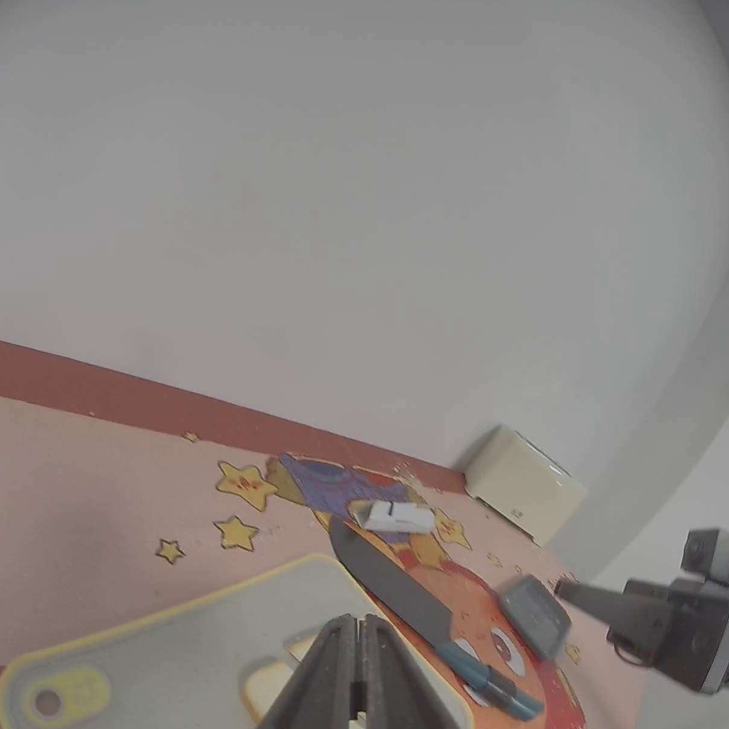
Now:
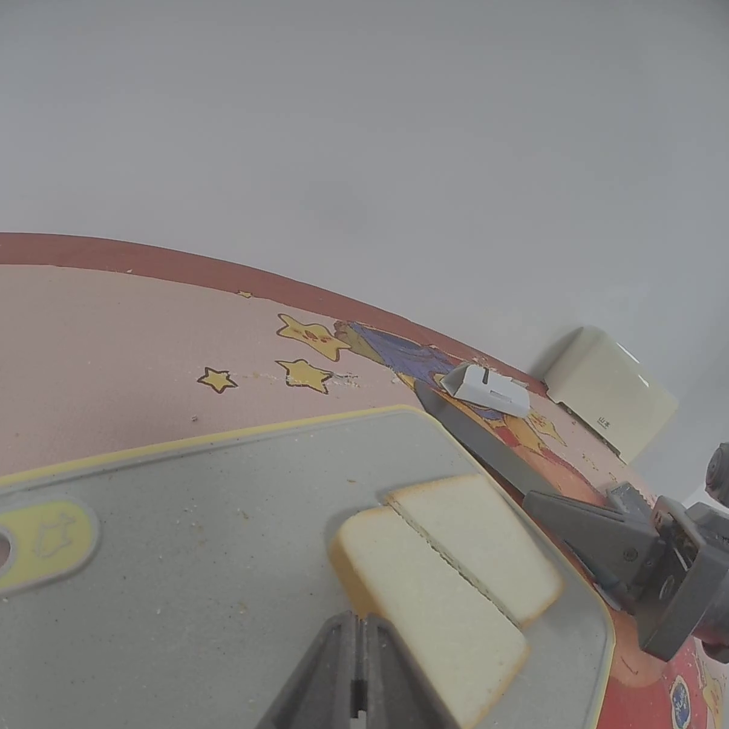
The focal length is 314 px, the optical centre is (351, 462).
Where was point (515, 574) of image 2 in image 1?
hidden
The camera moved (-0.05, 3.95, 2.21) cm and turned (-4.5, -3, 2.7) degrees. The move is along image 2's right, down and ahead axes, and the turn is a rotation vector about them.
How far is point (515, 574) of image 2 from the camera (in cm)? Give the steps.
In image 1: hidden, so can't triangulate
Depth by eye: about 12.8 cm
